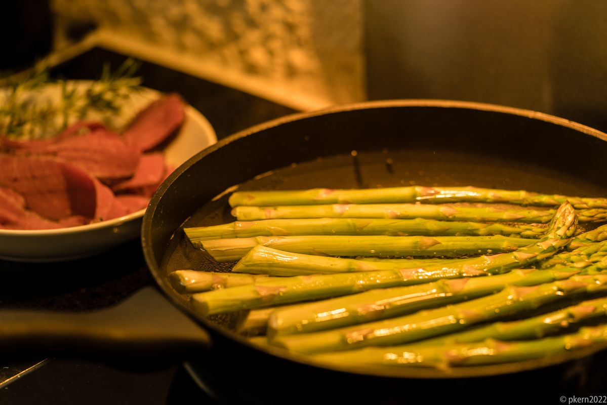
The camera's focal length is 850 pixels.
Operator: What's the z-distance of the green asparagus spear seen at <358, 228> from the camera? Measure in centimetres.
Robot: Depth: 45.0 centimetres.
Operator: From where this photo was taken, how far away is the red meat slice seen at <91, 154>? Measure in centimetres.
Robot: Its depth is about 52.4 centimetres.
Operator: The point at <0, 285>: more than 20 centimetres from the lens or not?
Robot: Yes
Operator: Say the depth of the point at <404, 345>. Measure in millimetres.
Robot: 383 millimetres.
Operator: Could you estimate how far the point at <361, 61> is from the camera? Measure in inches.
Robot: Roughly 26.9 inches.
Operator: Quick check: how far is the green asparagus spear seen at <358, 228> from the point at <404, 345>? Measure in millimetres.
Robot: About 86 millimetres.
